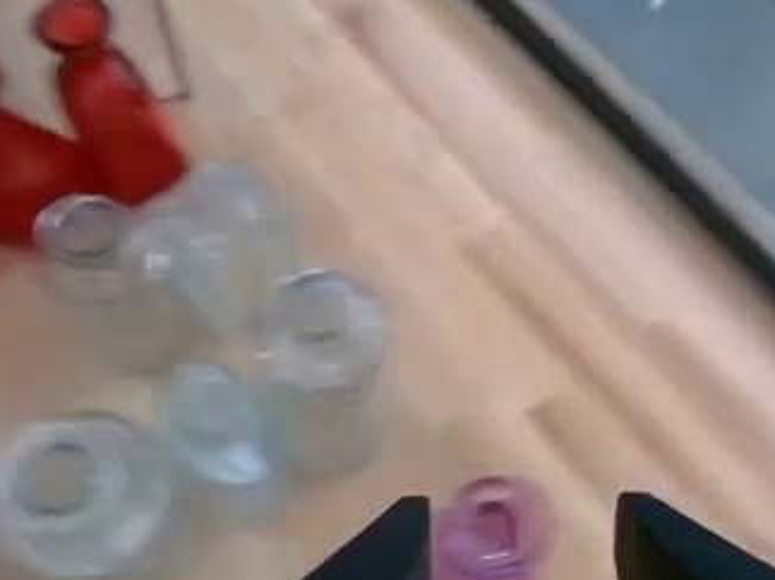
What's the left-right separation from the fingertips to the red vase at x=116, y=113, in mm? 182 to the left
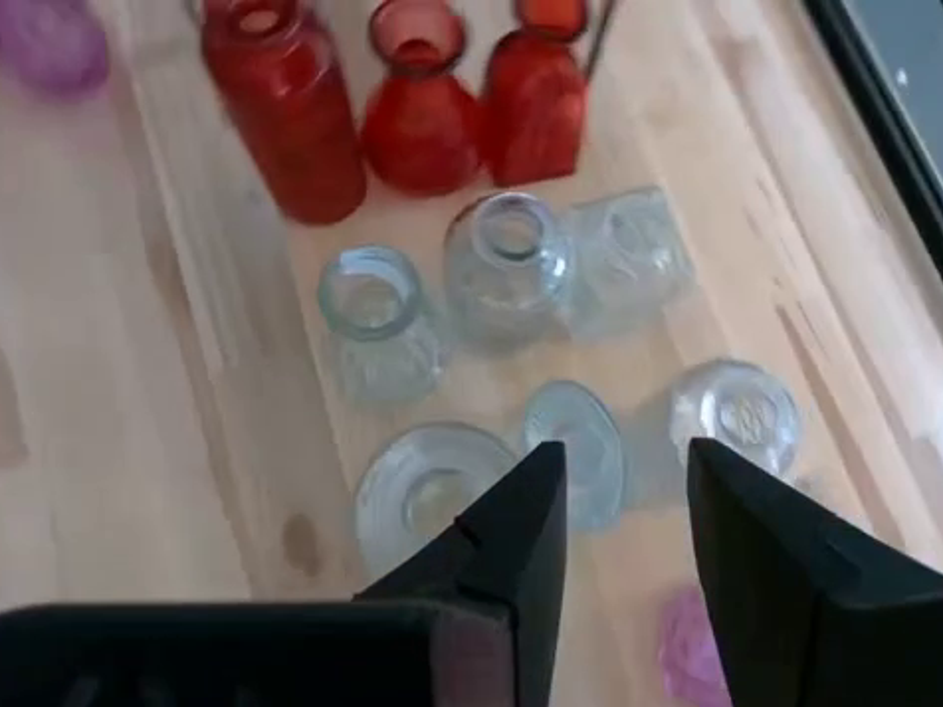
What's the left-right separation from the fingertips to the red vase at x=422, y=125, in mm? 82 to the left
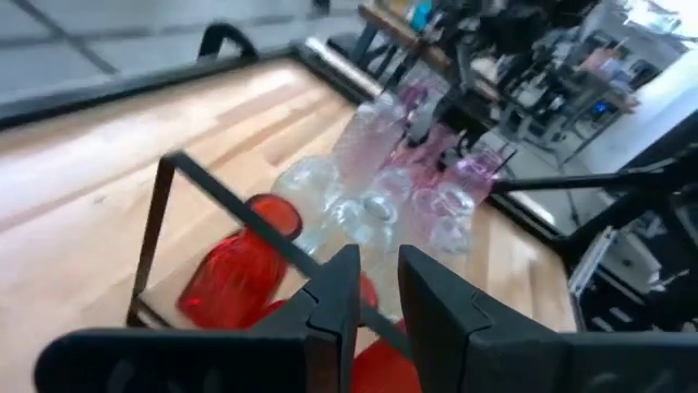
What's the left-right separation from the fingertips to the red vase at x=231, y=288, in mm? 88 to the left
